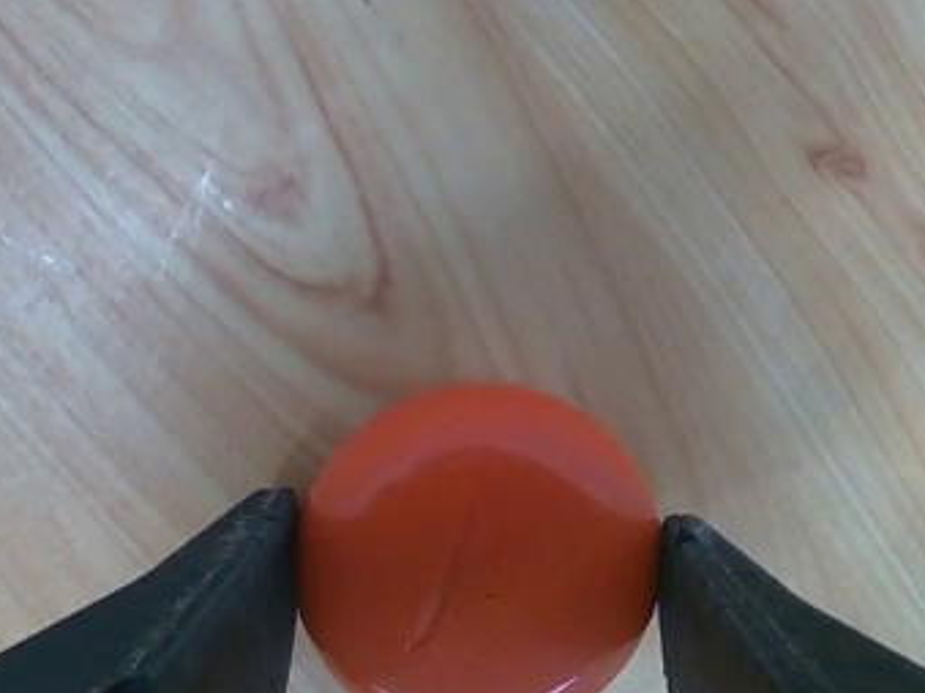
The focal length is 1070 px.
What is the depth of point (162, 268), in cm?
14.3
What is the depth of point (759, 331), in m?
0.154
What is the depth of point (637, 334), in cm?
15.2
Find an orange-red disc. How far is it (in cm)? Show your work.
Position in the image: (478, 527)
Edge pixels: (301, 562), (656, 562)
Span in the image = 656 - 301 = 355 px
Physical span ≈ 4.6 cm
Distance = focal length · physical span / span in the image = 1070 · 4.6 / 355 = 13.9 cm
